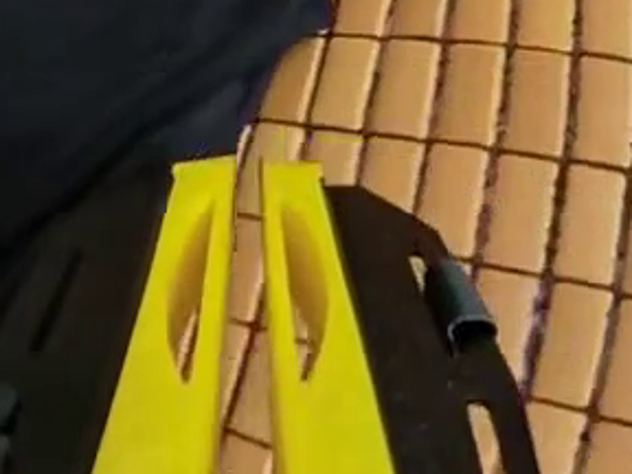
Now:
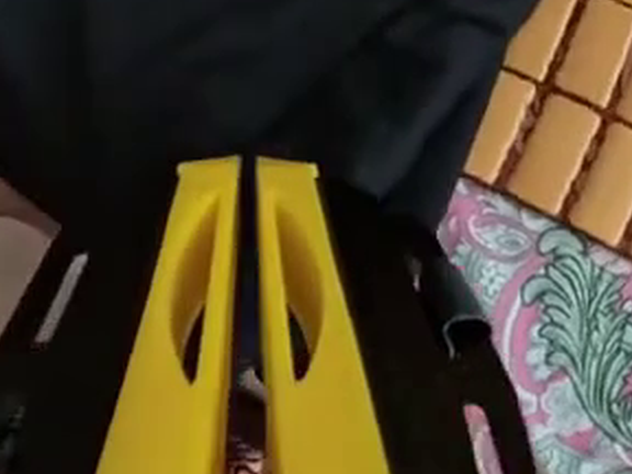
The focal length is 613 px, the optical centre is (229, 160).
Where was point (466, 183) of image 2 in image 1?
out of view
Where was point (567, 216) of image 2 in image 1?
out of view
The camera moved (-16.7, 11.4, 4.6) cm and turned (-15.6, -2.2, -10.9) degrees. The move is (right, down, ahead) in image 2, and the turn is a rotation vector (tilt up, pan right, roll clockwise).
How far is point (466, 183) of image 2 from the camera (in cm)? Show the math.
Same point in image 1: out of view, so can't triangulate
Depth ~ 24.7 cm
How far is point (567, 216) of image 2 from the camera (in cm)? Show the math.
Same point in image 1: out of view, so can't triangulate
Depth ~ 22.7 cm
